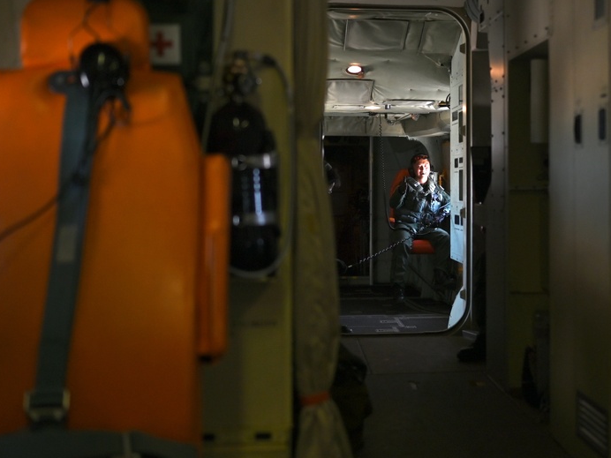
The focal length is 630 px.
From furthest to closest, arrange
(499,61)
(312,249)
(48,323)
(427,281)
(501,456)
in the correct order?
(427,281)
(499,61)
(501,456)
(312,249)
(48,323)

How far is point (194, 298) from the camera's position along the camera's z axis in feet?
5.88

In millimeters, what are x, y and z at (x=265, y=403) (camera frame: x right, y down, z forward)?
(-155, 685, 2509)

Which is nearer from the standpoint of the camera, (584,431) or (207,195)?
(207,195)

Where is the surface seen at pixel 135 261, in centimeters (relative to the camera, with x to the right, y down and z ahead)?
(-47, 9, 180)

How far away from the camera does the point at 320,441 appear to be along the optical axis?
2585 mm

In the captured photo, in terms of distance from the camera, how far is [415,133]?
10047 millimetres

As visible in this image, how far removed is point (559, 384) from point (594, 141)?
1.37 metres

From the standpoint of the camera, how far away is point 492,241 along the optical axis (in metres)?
4.50

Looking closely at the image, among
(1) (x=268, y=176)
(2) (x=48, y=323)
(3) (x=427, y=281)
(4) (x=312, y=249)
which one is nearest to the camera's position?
(2) (x=48, y=323)

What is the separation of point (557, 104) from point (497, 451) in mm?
1920

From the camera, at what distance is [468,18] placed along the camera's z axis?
5604mm

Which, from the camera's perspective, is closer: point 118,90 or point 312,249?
point 118,90

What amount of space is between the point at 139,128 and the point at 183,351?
25.4 inches

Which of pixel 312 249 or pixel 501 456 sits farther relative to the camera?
pixel 501 456

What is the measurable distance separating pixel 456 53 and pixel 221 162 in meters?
5.33

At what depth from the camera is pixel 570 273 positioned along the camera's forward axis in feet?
10.7

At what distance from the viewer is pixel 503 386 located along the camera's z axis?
4.27 m

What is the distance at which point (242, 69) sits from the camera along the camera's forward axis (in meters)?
2.37

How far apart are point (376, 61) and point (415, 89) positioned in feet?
3.41

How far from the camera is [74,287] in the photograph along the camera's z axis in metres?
1.77

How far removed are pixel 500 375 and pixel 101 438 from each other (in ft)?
10.9

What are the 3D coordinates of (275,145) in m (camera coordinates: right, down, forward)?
(-0.11, -0.30, 2.21)
